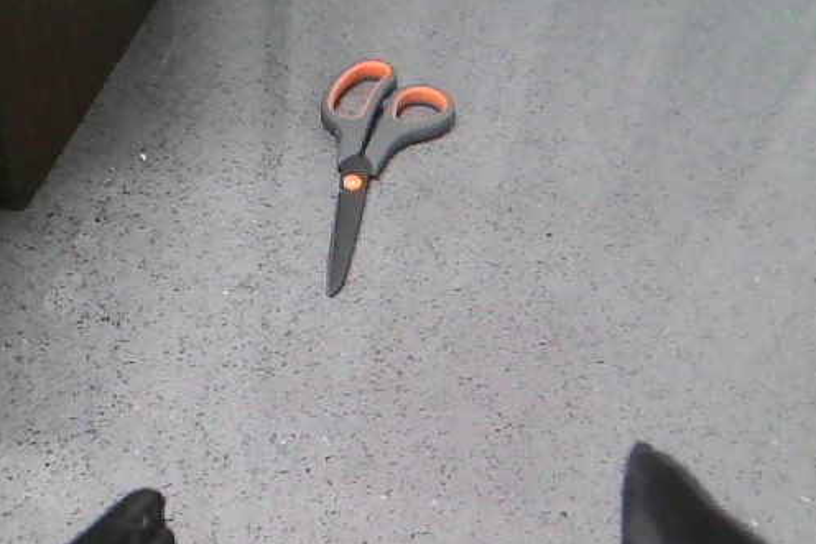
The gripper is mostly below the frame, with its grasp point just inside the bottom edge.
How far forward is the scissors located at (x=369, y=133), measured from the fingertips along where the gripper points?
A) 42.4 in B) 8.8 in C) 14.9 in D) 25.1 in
C
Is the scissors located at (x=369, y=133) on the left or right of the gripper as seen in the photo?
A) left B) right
A
